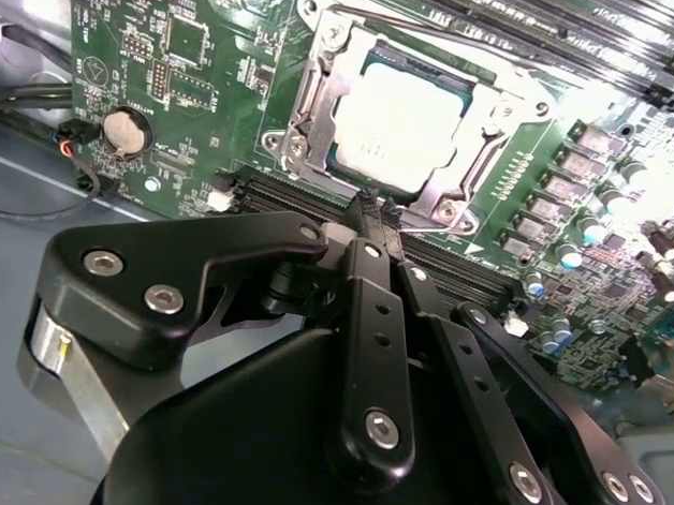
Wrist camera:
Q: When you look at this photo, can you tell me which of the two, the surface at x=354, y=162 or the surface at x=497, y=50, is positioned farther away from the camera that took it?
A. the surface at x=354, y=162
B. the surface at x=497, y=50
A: A
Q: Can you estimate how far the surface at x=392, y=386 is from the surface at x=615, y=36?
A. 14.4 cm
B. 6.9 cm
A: A
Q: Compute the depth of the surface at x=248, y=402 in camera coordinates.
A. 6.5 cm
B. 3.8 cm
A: A
